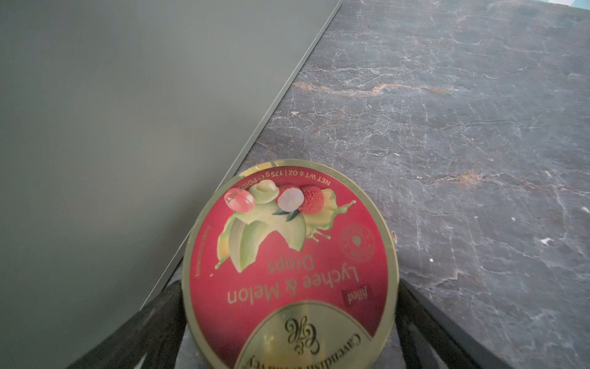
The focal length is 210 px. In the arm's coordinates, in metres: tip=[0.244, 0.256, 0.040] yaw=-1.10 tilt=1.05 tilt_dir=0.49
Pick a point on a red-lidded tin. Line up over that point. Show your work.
Red-lidded tin: pixel (292, 275)
Going straight down, the gripper lands at: (287, 294)
Gap right in the picture ~ 0.002 m
Gap up in the picture ~ 0.006 m
Picture right, in the arm's axes = (cos(yaw), sin(yaw)) = (cos(-1.10), sin(-1.10)) = (0.454, -0.891)
Picture up, in the arm's axes = (-sin(yaw), cos(yaw)) = (0.891, 0.454)
Move = gap right * picture right + gap up * picture up = 0.002 * (0.454, -0.891) + 0.006 * (0.891, 0.454) = (0.006, 0.001) m
Goal = tip + move = (0.244, 0.256) + (0.006, 0.001) = (0.250, 0.257) m
Length of the move = sqrt(0.006**2 + 0.001**2) = 0.006 m
Lined up before the move (within 0.02 m)? 0.006 < 0.02, so yes
